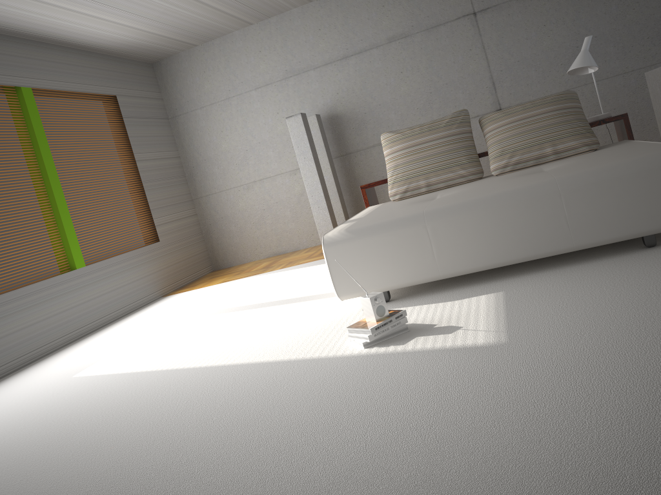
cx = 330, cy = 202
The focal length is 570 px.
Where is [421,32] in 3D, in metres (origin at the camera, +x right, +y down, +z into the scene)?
(1.14, -2.13, 7.16)

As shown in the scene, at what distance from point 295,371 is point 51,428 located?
4.47 ft

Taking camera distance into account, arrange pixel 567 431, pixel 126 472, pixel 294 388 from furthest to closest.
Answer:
1. pixel 294 388
2. pixel 126 472
3. pixel 567 431

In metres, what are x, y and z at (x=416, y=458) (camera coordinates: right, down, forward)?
(0.25, 0.76, 1.69)

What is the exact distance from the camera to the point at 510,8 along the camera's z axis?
6848 mm

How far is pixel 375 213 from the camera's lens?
13.8 feet

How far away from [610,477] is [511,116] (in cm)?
359

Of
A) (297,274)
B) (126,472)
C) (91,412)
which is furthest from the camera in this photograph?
(297,274)

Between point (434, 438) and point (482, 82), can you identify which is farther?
point (482, 82)

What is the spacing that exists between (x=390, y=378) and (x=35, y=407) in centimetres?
241

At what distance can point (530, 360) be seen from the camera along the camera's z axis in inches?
84.7

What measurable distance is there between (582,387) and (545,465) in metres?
0.44

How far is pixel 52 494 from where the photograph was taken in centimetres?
217

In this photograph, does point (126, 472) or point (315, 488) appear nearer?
point (315, 488)

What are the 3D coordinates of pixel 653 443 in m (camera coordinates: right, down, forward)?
(0.82, 0.61, 1.44)

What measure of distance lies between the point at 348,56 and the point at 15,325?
16.0ft

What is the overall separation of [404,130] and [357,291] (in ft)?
6.11

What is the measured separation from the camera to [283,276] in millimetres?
5973

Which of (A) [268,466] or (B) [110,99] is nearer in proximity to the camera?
(A) [268,466]

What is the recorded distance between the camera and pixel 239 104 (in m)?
7.94

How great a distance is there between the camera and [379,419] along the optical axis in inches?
79.3

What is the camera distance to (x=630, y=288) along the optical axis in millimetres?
2629

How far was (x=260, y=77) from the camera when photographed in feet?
25.6
